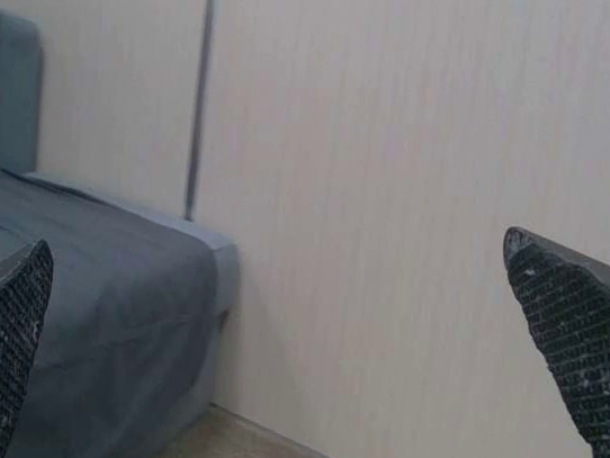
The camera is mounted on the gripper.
quick check: pixel (383,169) or pixel (225,360) closer to cam?
Pixel (383,169)
Tell me the distance between the camera and pixel (180,35). Round it.
Approx. 105cm
Kindly provide the distance between pixel (225,360) and pixel (416,72). Round it.
Approx. 55cm
which is deeper pixel (499,347) or pixel (87,62)
Pixel (87,62)
Checking: how far is pixel (498,34) from my camera right now? Round it.
Approx. 85cm
How far from the camera would you say pixel (416,72) is? Round it.
Approx. 90cm
Distance, pixel (498,34) to pixel (383,169)? Round it.
Approx. 22cm
